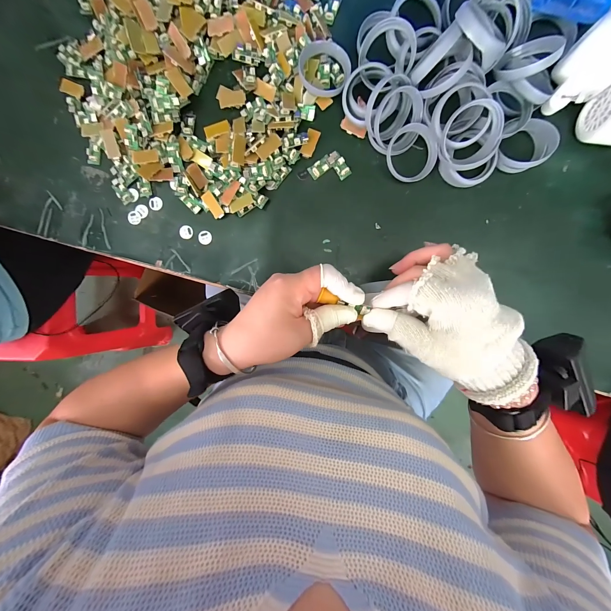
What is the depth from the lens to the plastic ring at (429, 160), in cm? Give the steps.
Edges: (411, 122), (411, 183)
True size across the view ≈ 7.1 cm
Size in the image = 183 − 122 = 61 px
Focal length ≈ 260 px
Depth = focal length × true size ÷ size in the image = 260 × 7.1 ÷ 61 = 30.3 cm
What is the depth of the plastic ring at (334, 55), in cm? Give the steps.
Edges: (324, 40), (324, 97)
True size across the view ≈ 6.5 cm
Size in the image = 97 − 40 = 57 px
Depth = focal length × true size ÷ size in the image = 260 × 6.5 ÷ 57 = 29.6 cm
